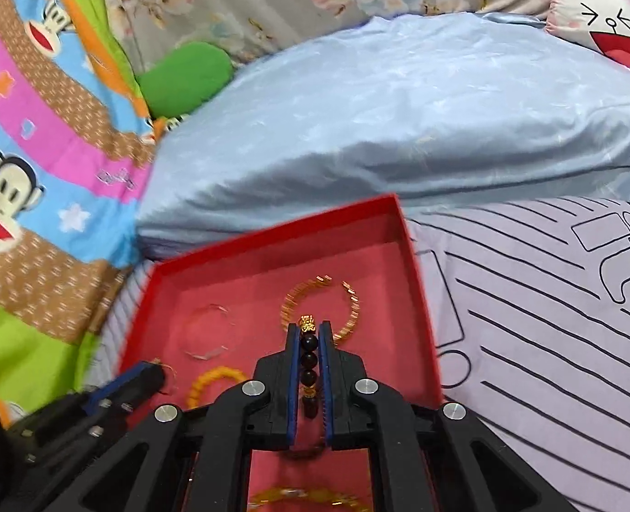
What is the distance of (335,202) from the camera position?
1.086 ft

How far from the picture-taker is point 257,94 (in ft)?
1.85

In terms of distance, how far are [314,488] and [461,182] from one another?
0.31m

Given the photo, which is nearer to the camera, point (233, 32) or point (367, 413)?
point (367, 413)

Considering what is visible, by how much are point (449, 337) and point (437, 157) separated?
0.19 metres

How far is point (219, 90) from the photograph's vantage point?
0.80 metres

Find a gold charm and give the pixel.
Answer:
[308,323]

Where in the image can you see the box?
(413,276)

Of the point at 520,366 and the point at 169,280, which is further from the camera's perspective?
the point at 169,280

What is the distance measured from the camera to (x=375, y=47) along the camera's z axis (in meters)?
0.55

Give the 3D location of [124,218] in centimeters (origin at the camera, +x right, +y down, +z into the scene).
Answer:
(-33.1, -6.7, 41.0)

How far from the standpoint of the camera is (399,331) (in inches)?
6.91

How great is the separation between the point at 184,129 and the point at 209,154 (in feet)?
1.07

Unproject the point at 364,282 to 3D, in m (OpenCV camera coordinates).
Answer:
(0.037, 0.020, 0.210)

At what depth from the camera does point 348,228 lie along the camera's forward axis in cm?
21.2

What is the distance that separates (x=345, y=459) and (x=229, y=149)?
0.41 m

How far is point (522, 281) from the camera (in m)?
0.16

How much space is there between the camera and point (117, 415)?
10.1 centimetres

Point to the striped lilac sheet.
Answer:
[559, 344]

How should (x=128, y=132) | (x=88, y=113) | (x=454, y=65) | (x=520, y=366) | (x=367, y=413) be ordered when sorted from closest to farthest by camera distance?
(x=367, y=413) → (x=520, y=366) → (x=454, y=65) → (x=88, y=113) → (x=128, y=132)
